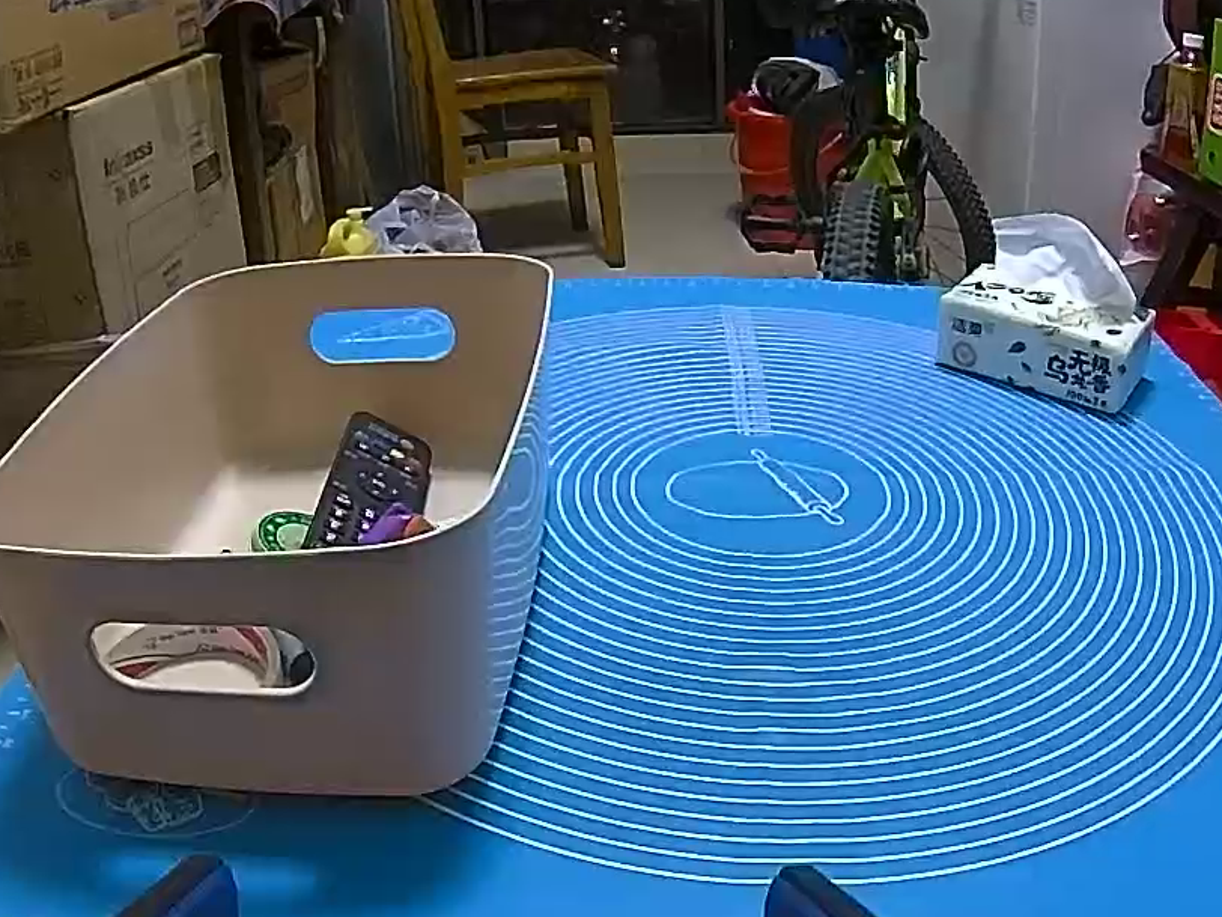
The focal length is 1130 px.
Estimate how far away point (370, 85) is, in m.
2.233
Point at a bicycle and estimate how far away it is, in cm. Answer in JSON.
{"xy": [884, 142], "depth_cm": 118.7}
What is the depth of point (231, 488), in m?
0.609
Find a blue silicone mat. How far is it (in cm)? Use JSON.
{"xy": [884, 684], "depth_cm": 44.6}
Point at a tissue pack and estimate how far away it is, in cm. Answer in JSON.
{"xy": [1049, 338], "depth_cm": 63.8}
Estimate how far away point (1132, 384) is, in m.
0.648
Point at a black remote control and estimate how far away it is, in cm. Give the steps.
Position in the image: (367, 481)
Endpoints: (327, 476), (419, 511)
Size in the image = √((419 − 327)² + (511 − 476)²) = 98 px
Physical size ≈ 5.0 cm
Depth = focal length × physical size / size in the image = 1130 × 5.0 / 98 = 57.7 cm
